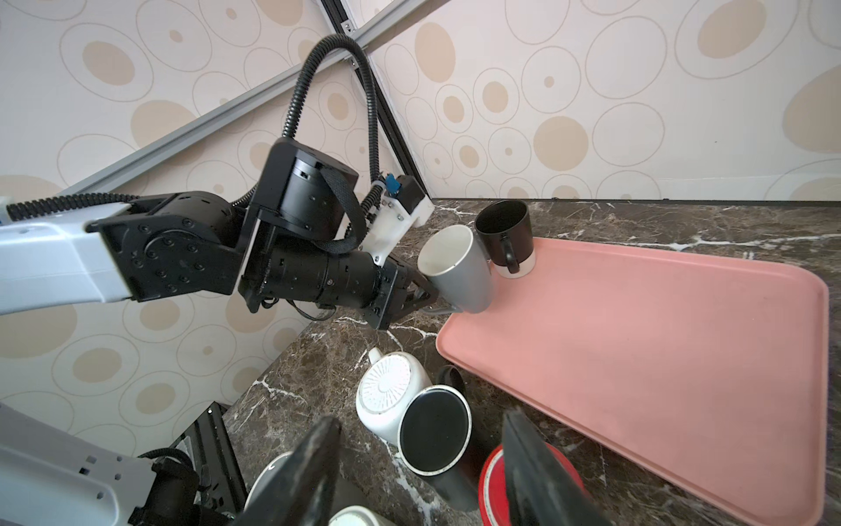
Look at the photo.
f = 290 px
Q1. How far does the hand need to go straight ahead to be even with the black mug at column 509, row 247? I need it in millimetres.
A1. about 335 millimeters

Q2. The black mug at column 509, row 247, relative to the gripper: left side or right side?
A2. right

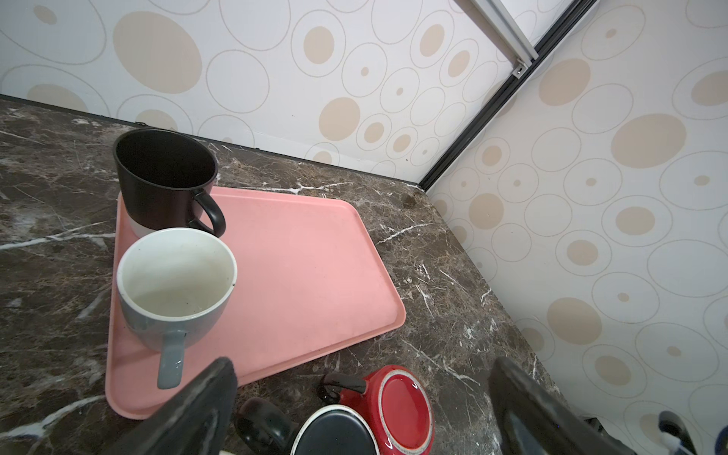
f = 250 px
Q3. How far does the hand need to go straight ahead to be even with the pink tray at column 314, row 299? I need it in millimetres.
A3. about 229 millimeters

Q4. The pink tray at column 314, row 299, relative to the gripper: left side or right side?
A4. left

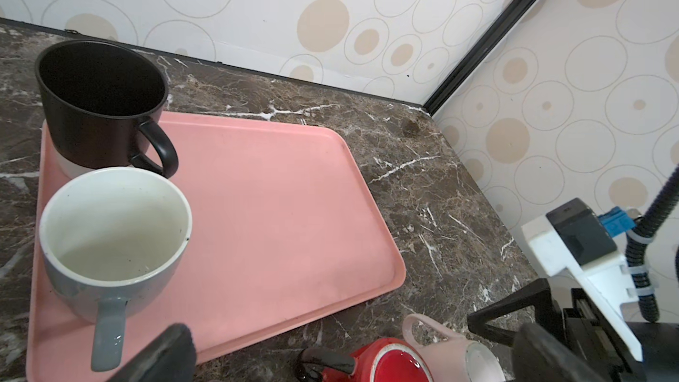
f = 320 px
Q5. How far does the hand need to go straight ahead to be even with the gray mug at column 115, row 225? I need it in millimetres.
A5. about 143 millimeters

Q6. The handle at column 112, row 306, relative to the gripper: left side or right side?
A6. left

